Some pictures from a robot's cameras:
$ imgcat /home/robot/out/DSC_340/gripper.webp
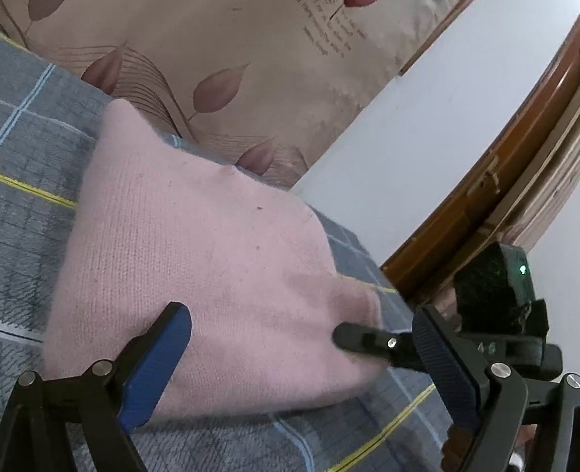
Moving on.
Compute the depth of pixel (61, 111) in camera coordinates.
Approximately 8.8 inches.

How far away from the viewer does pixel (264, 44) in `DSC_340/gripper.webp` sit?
Approximately 13.2 inches.

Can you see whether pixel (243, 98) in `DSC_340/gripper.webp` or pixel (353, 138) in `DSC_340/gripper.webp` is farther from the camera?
Pixel (353, 138) in `DSC_340/gripper.webp`.

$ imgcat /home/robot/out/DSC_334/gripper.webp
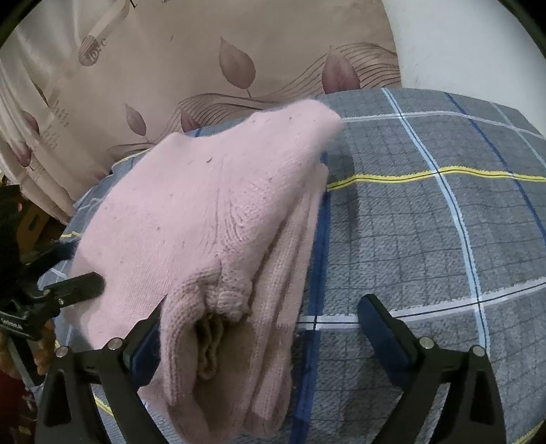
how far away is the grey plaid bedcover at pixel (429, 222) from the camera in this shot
Approximately 5.0 inches.

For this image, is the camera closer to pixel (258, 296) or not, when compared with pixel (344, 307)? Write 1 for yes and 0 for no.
1

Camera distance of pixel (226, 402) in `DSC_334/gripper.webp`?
Approximately 2.7 inches.

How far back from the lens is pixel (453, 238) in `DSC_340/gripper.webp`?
Approximately 42.1 inches.

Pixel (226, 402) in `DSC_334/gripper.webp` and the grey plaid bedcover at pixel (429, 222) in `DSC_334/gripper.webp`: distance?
Approximately 6.4 inches.

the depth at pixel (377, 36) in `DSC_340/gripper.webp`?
Approximately 15.5 inches.

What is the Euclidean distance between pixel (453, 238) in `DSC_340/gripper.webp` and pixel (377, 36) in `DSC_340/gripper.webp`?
Approximately 35.9 inches.

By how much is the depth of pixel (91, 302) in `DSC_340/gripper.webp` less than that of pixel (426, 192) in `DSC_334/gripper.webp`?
1.6 inches.

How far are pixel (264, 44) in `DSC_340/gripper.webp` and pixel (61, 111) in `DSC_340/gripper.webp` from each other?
Approximately 10.4 inches.

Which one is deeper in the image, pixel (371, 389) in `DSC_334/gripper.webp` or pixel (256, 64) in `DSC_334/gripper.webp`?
Pixel (256, 64) in `DSC_334/gripper.webp`.

